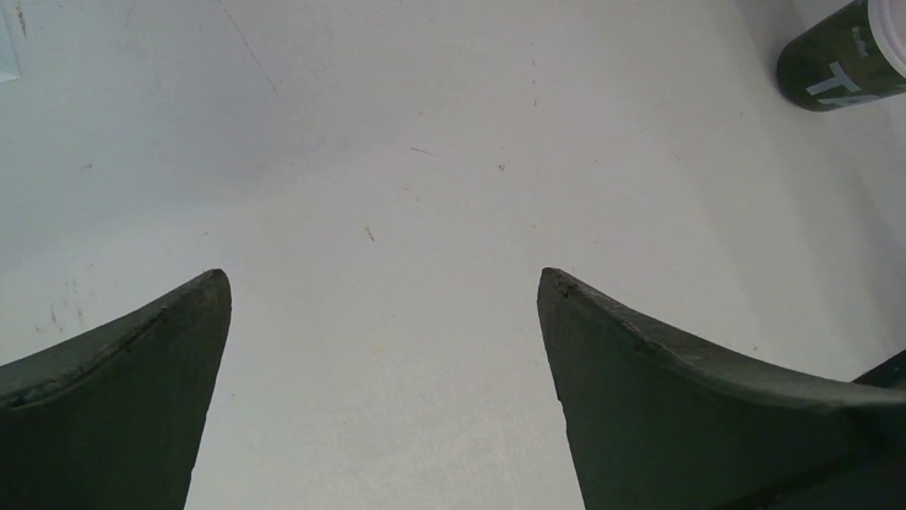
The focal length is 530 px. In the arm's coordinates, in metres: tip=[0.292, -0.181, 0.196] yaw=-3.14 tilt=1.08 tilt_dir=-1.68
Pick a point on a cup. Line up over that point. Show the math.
Cup: pixel (842, 61)
Going straight down, the gripper lands at: (326, 301)
Offset right in the image ≈ 0.362 m
Offset up in the image ≈ 0.168 m
Image right, in the arm's axes = (cos(yaw), sin(yaw)) = (cos(-3.14), sin(-3.14)) = (-1.000, -0.002)
Image up, in the arm's axes = (-sin(yaw), cos(yaw)) = (0.002, -1.000)
Move = offset right × image right + offset up × image up = 0.362 × (-1.000, -0.002) + 0.168 × (0.002, -1.000) = (-0.362, -0.169) m
New position = tip + move = (0.292, -0.181) + (-0.362, -0.169) = (-0.070, -0.350) m
Length of the move = √((-0.362)² + (-0.169)²) = 0.400 m
Already lined up (within 0.02 m)? 0.400 ≥ 0.02, so no
